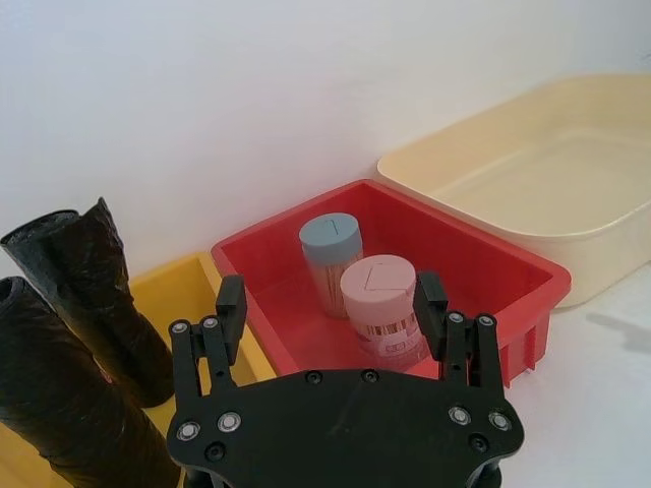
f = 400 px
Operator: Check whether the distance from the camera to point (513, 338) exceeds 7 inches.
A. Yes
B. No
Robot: A
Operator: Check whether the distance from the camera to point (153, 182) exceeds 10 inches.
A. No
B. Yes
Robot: B
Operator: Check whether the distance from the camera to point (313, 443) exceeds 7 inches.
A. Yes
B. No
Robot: B
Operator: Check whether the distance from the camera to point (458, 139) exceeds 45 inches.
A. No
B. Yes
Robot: A
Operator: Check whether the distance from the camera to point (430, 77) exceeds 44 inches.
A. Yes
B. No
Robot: B
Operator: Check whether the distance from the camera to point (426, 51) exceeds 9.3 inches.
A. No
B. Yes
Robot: B
